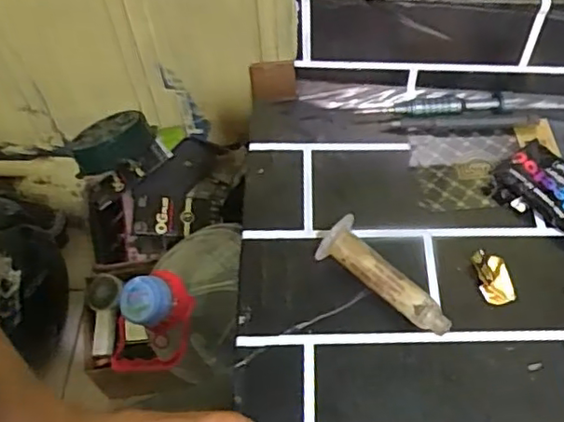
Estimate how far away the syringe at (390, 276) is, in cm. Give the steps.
Opposite edges: (334, 224), (441, 335)
Real span ≈ 9.0 cm
Span in the image = √((441 − 334)² + (335 − 224)²) = 154 px
Focal length ≈ 620 px
Depth = focal length × real span ÷ span in the image = 620 × 9.0 ÷ 154 = 36.2 cm
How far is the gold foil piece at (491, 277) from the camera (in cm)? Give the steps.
Opposite edges: (482, 249), (499, 305)
Real span ≈ 3.6 cm
Span in the image = √((499 − 482)² + (305 − 249)²) = 59 px
Depth = focal length × real span ÷ span in the image = 620 × 3.6 ÷ 59 = 37.8 cm
